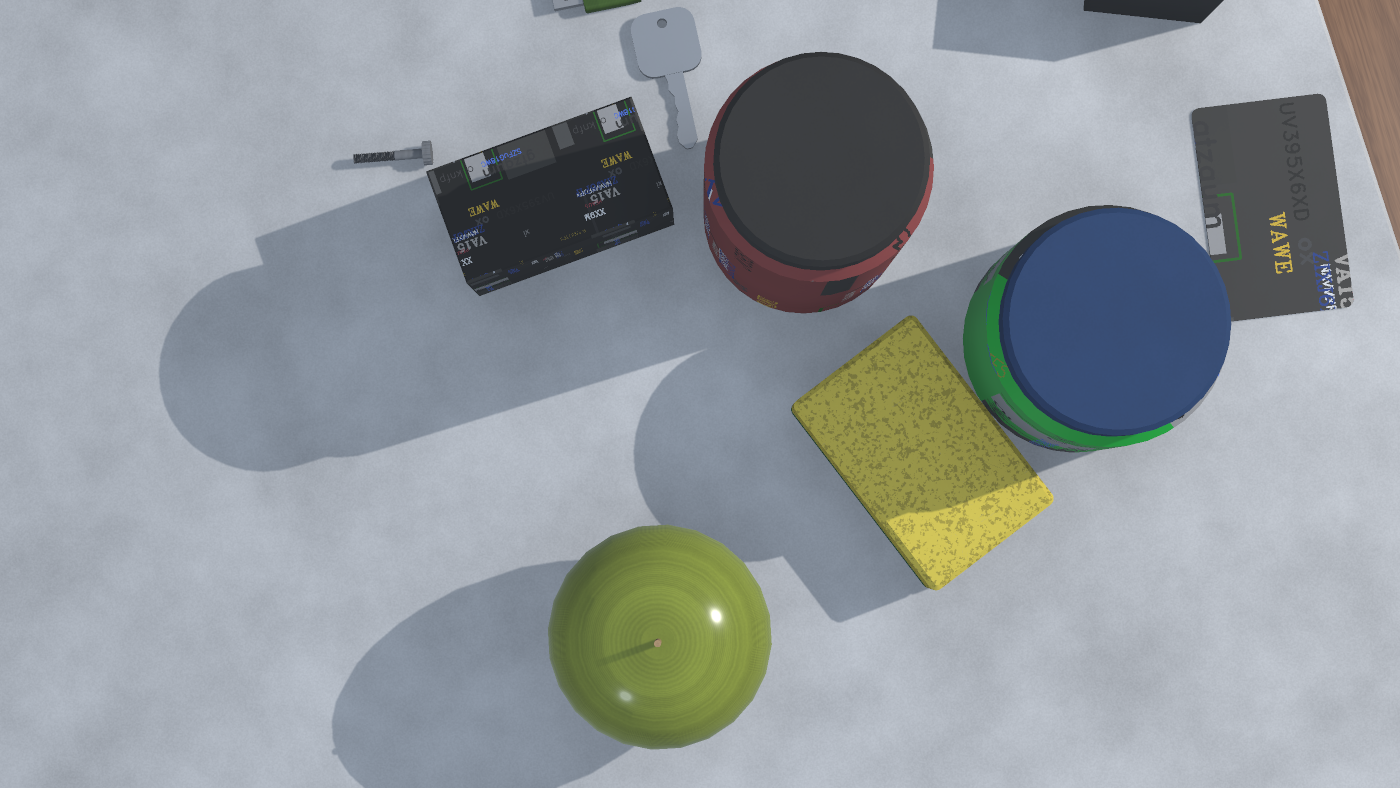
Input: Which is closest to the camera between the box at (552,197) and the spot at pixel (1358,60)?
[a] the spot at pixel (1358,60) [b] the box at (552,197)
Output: b
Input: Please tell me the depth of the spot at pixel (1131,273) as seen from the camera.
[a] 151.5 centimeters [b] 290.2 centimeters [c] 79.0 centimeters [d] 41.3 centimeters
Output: c
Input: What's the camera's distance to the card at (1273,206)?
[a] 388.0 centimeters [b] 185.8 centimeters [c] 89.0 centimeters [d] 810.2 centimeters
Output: c
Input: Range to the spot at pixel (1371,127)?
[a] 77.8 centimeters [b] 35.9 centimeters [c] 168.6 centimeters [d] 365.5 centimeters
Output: c
